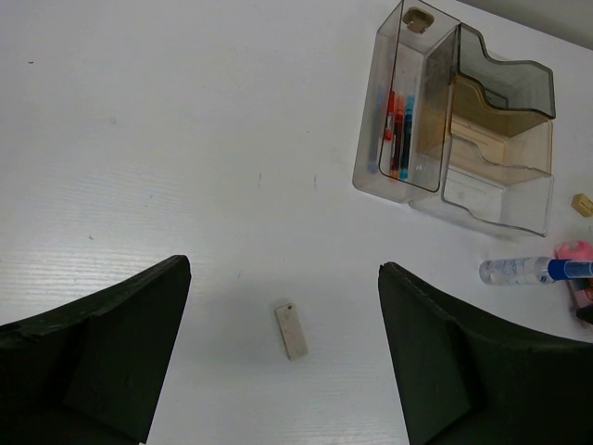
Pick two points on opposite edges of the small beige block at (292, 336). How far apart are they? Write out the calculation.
Real span ≈ 6.0 cm
Opposite edges: (282, 302), (299, 359)
Apparent span = √((299 − 282)² + (359 − 302)²) = 59 px
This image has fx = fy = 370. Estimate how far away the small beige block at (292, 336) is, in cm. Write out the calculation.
Depth = focal length × real span ÷ apparent span = 370 × 6.0 ÷ 59 = 37.6 cm
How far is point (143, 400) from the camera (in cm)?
10.8
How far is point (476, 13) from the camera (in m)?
0.548
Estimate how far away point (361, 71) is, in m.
0.461
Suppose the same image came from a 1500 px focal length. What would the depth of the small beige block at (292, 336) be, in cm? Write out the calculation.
Depth = focal length × real span ÷ apparent span = 1500 × 6.0 ÷ 59 = 152.5 cm
